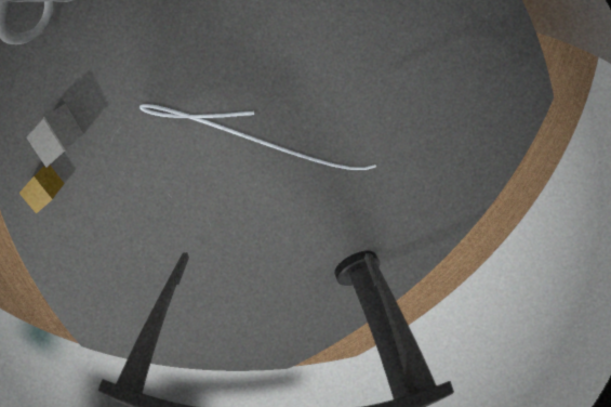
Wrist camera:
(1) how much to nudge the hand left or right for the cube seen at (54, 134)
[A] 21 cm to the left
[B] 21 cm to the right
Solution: A
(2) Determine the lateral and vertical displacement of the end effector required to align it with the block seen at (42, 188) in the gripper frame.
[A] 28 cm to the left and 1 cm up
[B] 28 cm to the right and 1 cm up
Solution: A
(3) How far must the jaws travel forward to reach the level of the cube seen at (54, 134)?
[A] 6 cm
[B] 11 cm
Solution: A
